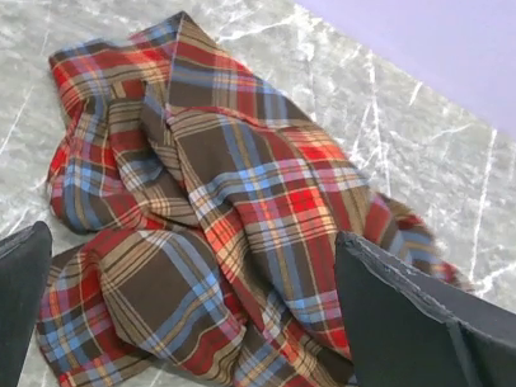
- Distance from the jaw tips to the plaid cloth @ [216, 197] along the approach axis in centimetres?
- 15.5 centimetres or so.
